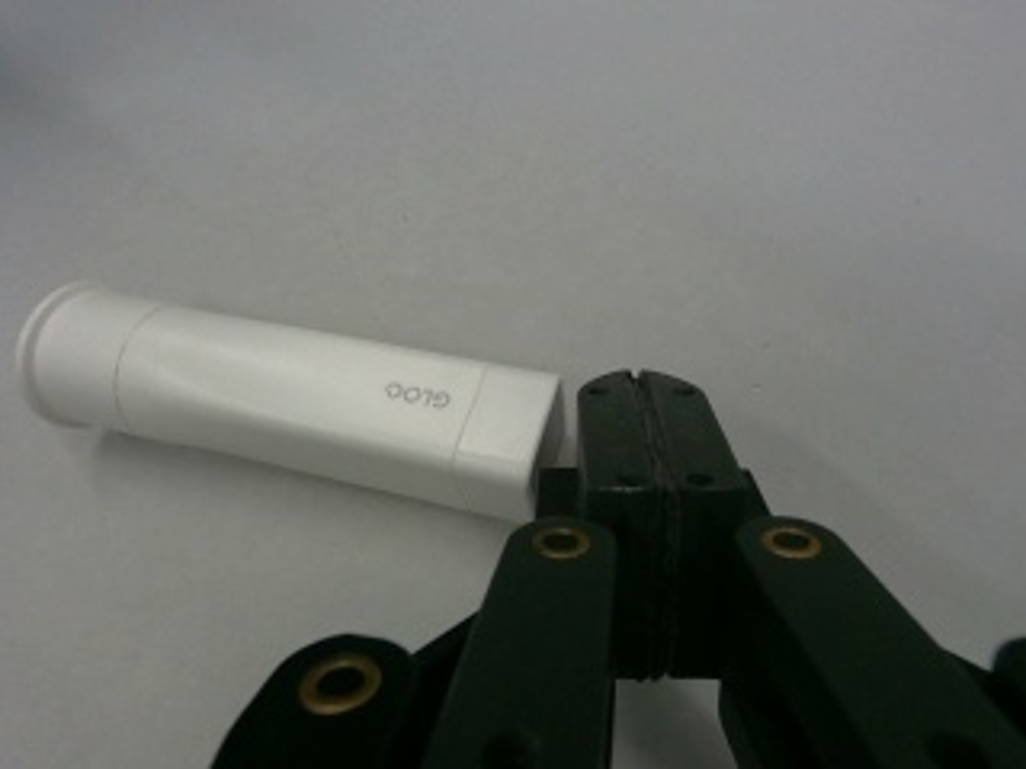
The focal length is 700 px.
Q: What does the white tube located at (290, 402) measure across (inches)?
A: 0.9in
